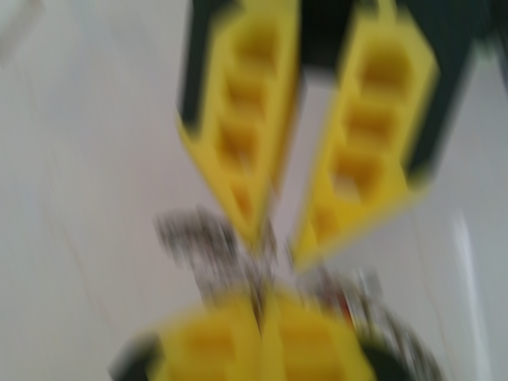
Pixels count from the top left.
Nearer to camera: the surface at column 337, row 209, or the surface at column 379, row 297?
the surface at column 337, row 209
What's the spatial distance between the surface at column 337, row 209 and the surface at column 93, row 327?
approximately 27.4 cm
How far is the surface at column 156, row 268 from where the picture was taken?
approximately 28.1 cm
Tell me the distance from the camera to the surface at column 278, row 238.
approximately 27.0 cm
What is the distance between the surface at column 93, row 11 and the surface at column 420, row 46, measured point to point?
approximately 62.7 cm
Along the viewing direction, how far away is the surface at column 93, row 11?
approximately 53.4 cm
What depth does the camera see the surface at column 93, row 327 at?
approximately 26.6 cm
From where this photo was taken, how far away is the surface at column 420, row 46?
approximately 6.8 cm
